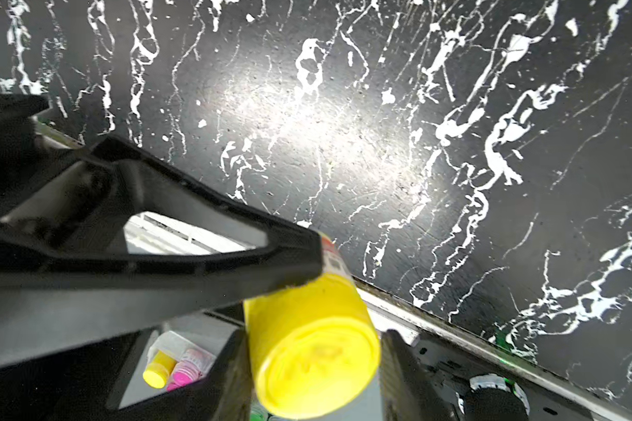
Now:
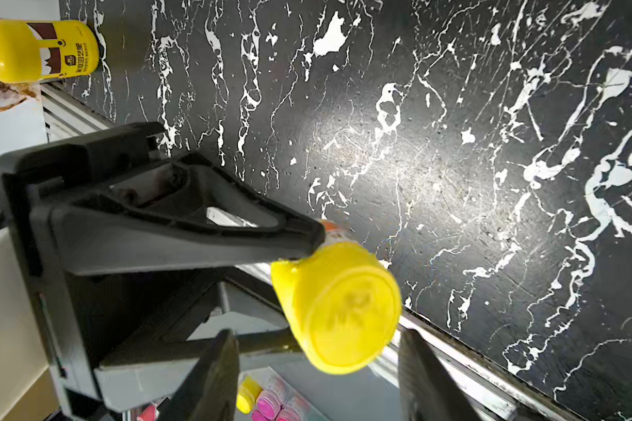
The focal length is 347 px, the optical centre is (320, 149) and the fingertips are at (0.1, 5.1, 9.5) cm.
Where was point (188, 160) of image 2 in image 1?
[107, 153]
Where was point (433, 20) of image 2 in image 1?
out of view
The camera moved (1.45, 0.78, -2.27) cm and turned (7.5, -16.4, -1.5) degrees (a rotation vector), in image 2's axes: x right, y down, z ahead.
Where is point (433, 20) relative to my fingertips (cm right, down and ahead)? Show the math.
In image 1: out of view, so can't triangulate
Estimated depth ≈ 27.7 cm
Right of the camera ≈ 9.1 cm
Down from the camera ≈ -9.7 cm
From the fingertips = (right, down, depth) − fingertips = (9.1, -9.7, 27.7) − (0.1, 5.1, 9.5) = (9.0, -14.8, 18.2) cm
Would the fingertips close on that exact spot? no
